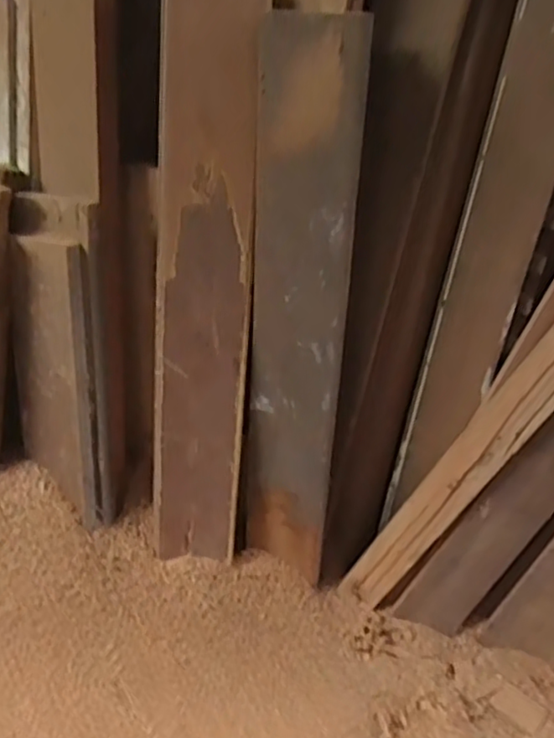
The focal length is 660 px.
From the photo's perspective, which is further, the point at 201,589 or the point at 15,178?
the point at 201,589

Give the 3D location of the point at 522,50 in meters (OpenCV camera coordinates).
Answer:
(0.256, -0.332, 0.700)

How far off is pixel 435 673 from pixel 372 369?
0.53m

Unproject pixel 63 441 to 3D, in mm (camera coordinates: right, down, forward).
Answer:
(-322, 110, 995)

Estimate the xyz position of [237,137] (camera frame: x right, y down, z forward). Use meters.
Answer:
(-0.048, -0.281, 0.811)

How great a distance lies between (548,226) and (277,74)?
39.2 centimetres

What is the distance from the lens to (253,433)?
1.02 meters

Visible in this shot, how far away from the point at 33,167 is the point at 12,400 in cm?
34.4

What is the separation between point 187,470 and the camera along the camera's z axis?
3.323 ft

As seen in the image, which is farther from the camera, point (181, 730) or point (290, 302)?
point (181, 730)

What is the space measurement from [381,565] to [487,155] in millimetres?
654

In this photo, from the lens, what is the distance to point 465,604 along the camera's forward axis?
3.637 ft

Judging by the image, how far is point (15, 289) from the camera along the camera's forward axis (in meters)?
0.93

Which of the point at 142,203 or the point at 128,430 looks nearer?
the point at 142,203

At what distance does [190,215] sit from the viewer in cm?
86.2

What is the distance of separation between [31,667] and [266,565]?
39.2 cm

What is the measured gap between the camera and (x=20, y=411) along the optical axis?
1015mm

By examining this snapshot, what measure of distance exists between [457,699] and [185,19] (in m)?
1.07

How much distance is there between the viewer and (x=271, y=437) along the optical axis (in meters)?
1.02

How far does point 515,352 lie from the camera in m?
0.91

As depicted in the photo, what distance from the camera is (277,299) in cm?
89.9
